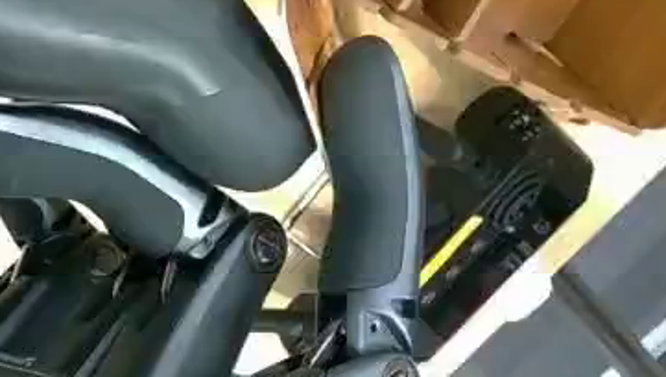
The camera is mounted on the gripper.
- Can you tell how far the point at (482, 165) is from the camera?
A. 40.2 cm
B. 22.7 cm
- A.
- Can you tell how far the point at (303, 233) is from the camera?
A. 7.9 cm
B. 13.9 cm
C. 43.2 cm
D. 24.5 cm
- C.
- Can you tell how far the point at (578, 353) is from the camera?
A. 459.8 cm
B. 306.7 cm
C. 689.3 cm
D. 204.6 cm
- B.
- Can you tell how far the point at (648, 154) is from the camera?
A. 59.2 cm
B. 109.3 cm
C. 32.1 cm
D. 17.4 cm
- A.
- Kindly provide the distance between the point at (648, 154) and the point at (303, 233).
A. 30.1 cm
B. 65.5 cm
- A.
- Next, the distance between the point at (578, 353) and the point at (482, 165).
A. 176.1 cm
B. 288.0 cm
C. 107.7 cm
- B.
